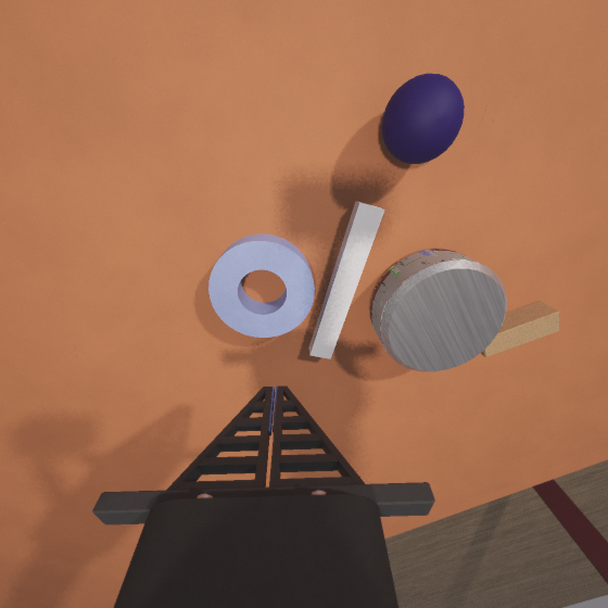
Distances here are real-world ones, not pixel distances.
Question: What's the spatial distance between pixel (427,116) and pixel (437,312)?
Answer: 10.9 cm.

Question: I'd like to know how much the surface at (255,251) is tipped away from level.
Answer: 0 deg.

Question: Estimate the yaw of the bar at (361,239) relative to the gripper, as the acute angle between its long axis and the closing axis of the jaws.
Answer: 74 deg.

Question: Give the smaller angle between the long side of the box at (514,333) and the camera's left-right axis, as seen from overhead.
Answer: 23 deg.

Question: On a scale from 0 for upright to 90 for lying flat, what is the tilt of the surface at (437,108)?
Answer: 80 deg.

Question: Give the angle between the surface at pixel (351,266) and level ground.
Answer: 0 deg.

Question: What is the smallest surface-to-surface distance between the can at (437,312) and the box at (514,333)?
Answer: 0.5 cm.

